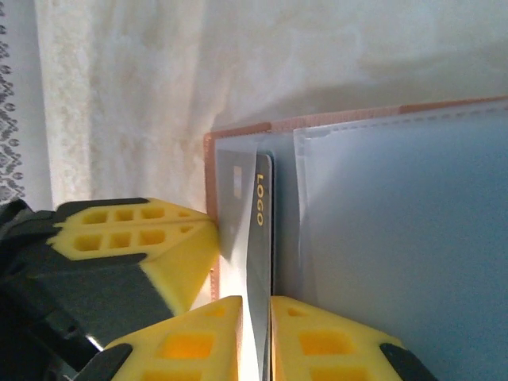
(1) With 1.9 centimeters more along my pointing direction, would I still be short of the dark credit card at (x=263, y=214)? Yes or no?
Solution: yes
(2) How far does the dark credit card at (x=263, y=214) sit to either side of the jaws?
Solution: 0.3 centimeters right
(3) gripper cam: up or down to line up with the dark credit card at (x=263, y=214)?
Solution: up
